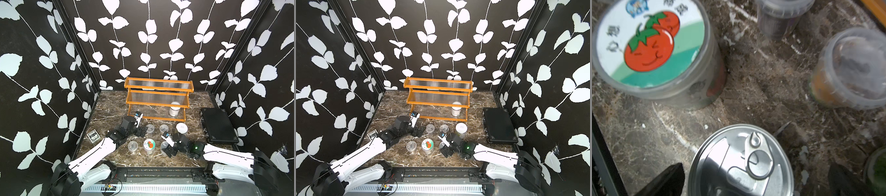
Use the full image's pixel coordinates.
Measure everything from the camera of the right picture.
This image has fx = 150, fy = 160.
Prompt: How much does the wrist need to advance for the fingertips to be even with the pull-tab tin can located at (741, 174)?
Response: 6 millimetres

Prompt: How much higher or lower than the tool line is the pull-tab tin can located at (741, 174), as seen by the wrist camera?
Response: down: 13 millimetres

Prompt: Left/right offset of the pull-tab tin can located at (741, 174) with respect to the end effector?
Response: left: 9 millimetres

